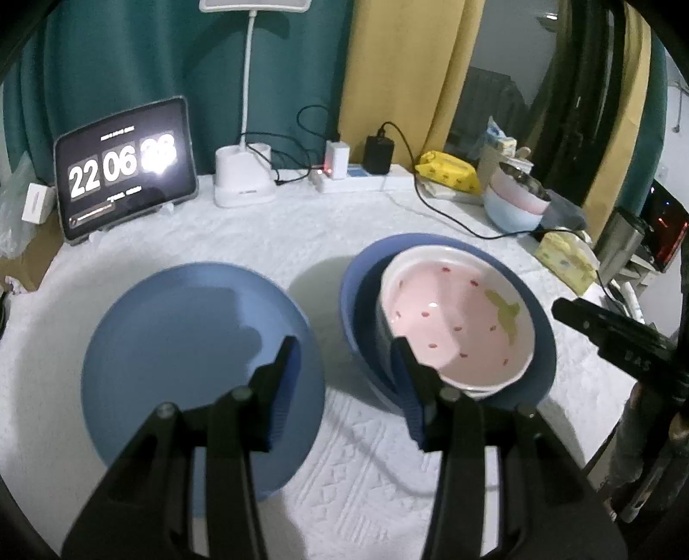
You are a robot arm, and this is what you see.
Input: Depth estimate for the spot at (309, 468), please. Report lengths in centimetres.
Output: Depth: 14.7 cm.
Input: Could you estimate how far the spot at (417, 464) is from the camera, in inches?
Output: Close to 6.1 in.
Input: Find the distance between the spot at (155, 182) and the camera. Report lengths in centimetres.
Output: 30.9 cm, roughly.
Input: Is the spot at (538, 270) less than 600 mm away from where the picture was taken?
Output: yes
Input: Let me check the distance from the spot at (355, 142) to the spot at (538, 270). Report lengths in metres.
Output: Around 0.394 m.
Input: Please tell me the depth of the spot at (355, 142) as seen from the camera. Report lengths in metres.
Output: Roughly 0.450 m.
